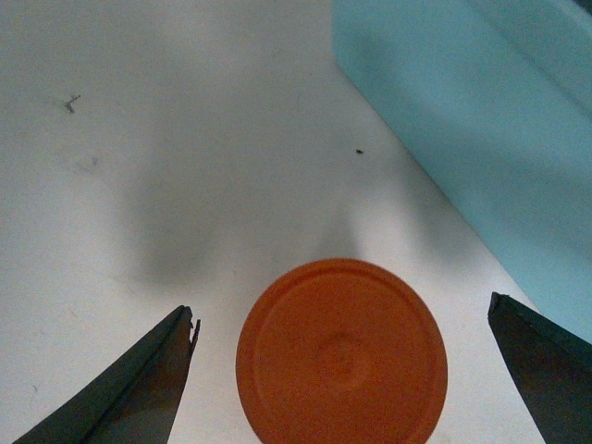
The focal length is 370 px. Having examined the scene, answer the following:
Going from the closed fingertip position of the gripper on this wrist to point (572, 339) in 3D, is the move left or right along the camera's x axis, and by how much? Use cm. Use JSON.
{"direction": "right", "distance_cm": 5.2}

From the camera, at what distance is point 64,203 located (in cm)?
17.3

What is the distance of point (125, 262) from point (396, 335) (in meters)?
0.129

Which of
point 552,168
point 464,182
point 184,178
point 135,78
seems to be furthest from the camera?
point 135,78

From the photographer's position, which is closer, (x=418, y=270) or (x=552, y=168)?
(x=552, y=168)

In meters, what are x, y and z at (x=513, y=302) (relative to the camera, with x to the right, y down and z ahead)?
(0.055, 0.019, 0.092)

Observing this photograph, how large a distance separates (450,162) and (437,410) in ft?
0.362

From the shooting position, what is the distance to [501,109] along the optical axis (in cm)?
11.5

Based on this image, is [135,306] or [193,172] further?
[193,172]

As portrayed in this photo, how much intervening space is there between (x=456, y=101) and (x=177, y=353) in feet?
0.403

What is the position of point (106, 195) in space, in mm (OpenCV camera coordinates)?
(-90, -15, 174)

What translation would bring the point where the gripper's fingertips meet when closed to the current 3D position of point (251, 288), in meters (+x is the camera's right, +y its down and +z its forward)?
(-0.028, 0.004, 0.058)

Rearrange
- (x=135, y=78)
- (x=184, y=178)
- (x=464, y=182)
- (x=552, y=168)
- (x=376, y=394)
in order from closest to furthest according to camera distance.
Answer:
(x=376, y=394) < (x=552, y=168) < (x=464, y=182) < (x=184, y=178) < (x=135, y=78)

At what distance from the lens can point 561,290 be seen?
0.451 ft

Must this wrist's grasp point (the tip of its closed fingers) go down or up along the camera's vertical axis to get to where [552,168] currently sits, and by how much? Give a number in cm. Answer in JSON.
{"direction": "up", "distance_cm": 4.0}

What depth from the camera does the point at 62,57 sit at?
0.666ft

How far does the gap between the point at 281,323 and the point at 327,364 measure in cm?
1.3

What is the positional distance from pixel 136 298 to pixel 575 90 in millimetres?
167

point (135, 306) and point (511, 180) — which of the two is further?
point (135, 306)

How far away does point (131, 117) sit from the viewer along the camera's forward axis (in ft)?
0.620

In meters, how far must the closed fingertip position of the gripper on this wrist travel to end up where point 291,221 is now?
0.074

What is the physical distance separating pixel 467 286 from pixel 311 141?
0.100 metres

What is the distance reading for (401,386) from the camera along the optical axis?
7.6 cm

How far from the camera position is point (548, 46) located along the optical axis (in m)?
0.090

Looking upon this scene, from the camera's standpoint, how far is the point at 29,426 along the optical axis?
0.142 meters

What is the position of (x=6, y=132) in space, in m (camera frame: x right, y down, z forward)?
(-0.148, -0.048, 0.187)

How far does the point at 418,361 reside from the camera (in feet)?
0.256
